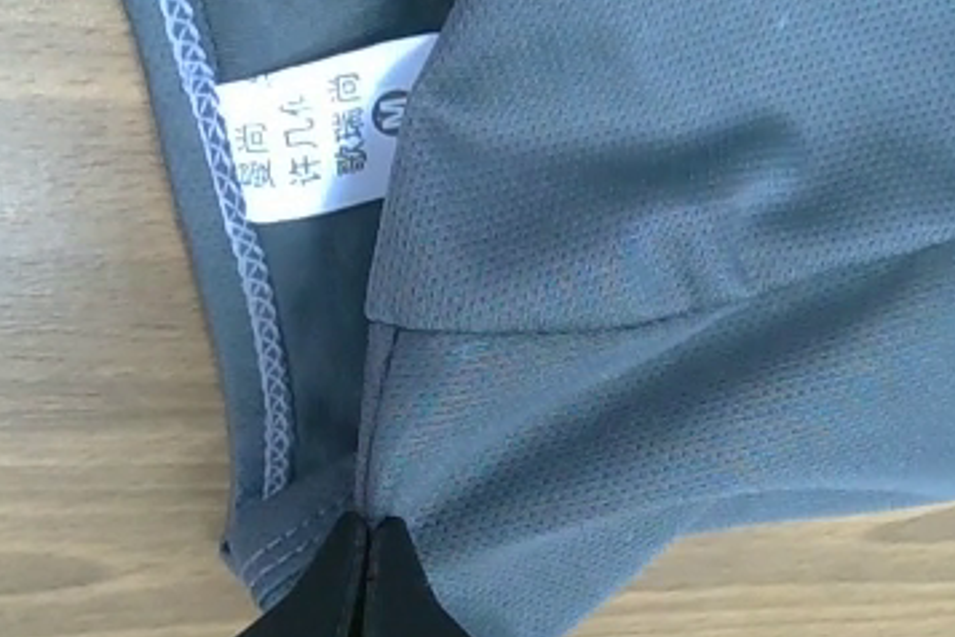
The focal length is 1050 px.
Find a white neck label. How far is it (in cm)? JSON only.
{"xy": [314, 127], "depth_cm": 14.6}
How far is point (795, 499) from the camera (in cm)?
19.1
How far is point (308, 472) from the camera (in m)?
0.171
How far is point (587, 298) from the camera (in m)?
0.155
